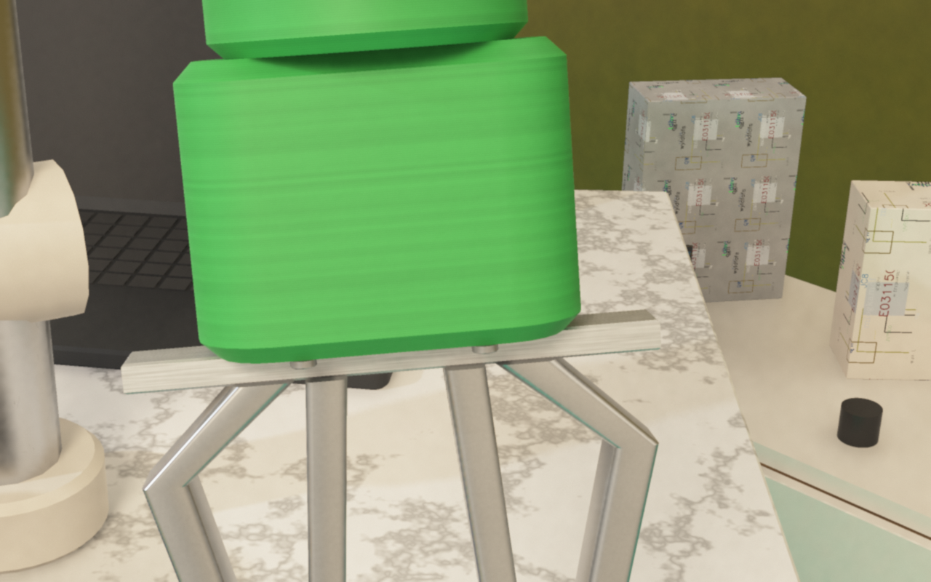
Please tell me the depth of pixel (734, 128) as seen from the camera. approximately 142.7 cm
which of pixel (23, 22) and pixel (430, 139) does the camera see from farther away pixel (23, 22)
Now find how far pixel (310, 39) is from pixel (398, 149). approximately 2.6 cm
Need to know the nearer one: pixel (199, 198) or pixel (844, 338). pixel (199, 198)
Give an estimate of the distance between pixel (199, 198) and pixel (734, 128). approximately 119.9 cm
